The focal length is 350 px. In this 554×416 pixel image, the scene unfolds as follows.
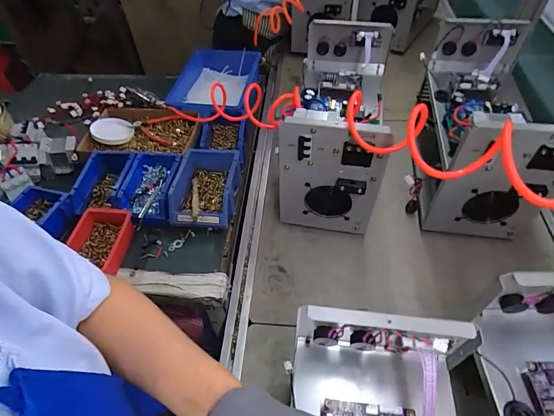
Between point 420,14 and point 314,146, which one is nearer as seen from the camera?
point 314,146

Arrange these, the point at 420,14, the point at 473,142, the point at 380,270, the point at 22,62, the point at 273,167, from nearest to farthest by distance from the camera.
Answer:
the point at 473,142
the point at 380,270
the point at 273,167
the point at 420,14
the point at 22,62

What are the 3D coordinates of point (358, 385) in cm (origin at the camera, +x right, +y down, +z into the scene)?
(11.2, 24.5, 49.3)

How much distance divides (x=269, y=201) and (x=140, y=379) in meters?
0.536

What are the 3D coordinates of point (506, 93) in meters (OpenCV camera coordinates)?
(0.570, -0.284, 0.894)

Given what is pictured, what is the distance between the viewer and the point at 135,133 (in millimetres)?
889

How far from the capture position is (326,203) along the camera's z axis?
0.681 m

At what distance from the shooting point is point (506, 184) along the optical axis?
60.7 cm

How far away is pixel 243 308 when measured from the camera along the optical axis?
665 millimetres

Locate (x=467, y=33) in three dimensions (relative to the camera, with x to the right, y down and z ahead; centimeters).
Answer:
(39.8, -36.5, 75.2)

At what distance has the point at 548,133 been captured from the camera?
0.529 meters

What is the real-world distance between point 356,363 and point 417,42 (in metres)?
1.196

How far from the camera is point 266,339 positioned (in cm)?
63.1

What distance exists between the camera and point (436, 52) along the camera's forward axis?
0.791m

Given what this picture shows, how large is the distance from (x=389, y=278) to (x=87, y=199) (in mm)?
654

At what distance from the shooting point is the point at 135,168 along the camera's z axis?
0.780 m

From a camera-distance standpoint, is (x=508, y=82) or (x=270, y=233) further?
(x=508, y=82)

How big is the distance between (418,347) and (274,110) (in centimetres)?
49.0

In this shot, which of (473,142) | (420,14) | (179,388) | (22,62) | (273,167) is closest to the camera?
(179,388)

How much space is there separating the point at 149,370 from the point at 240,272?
407 millimetres

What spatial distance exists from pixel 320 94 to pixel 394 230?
0.336m

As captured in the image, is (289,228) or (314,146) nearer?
(314,146)

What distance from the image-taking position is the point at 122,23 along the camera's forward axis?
6.110 ft
